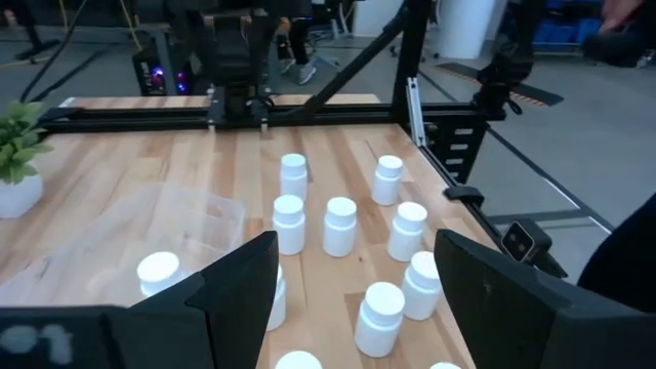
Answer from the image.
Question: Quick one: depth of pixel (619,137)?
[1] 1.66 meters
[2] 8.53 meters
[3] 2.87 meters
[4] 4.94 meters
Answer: 3

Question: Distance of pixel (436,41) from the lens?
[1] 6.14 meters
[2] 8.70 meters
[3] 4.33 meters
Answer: 3

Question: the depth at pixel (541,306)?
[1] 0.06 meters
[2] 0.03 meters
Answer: 1

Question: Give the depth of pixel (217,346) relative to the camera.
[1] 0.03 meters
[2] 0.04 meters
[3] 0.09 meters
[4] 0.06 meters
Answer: 4

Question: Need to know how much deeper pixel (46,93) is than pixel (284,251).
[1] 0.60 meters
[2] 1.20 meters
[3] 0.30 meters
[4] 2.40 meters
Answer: 4

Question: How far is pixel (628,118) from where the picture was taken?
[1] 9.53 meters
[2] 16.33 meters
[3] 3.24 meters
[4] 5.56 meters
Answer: 3

